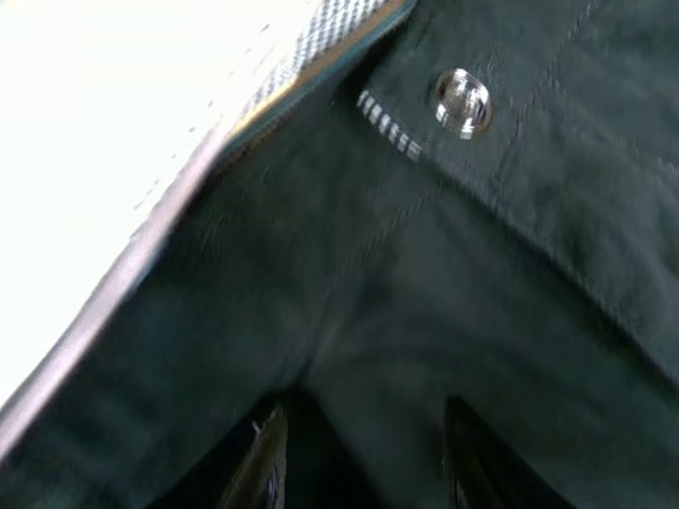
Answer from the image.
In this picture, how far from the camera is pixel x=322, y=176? 12cm
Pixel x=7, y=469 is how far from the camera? 10cm
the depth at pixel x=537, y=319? 12cm
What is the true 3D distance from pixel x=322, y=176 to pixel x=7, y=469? 10cm
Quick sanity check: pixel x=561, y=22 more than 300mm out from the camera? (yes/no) no
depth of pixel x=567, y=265 12cm
